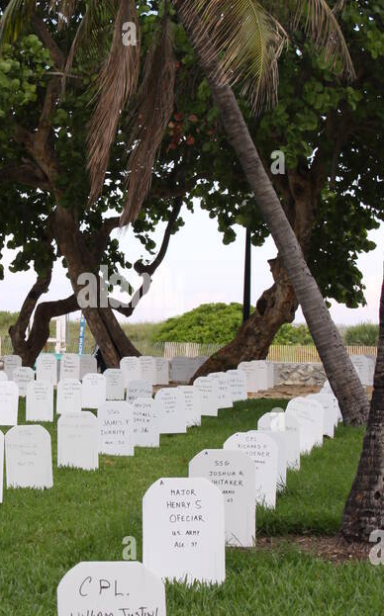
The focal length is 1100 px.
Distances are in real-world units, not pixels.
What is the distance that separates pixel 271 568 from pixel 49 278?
21810mm

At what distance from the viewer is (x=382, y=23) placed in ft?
64.4

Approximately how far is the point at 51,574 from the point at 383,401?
304 cm

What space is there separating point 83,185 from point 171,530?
17.6 meters

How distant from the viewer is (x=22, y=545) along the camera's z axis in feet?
26.2

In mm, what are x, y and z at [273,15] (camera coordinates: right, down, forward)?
(1214, -4382, 16720)

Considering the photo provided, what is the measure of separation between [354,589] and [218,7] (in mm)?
8537

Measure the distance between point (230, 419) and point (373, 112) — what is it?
707 cm

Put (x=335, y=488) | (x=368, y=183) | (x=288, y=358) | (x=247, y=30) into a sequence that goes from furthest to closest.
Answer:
(x=288, y=358) → (x=368, y=183) → (x=247, y=30) → (x=335, y=488)

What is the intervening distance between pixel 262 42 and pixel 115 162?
12.9 meters

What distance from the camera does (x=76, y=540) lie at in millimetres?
8077

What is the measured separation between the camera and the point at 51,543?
8.00 meters

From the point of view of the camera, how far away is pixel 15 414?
48.2ft

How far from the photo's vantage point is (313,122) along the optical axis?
760 inches

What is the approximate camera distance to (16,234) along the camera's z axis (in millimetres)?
28027

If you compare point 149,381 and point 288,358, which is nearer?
point 149,381

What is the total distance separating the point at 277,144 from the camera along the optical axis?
2163cm

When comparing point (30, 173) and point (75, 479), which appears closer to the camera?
point (75, 479)

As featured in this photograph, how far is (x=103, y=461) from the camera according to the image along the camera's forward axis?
13033mm

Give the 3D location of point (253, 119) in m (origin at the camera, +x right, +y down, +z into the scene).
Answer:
(1.18, -3.62, 21.32)

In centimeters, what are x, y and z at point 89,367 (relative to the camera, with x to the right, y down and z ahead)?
(-237, 137, 2538)

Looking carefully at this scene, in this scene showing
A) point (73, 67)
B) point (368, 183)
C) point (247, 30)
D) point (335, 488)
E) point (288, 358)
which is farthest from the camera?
point (288, 358)

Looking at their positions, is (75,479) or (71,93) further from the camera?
(71,93)
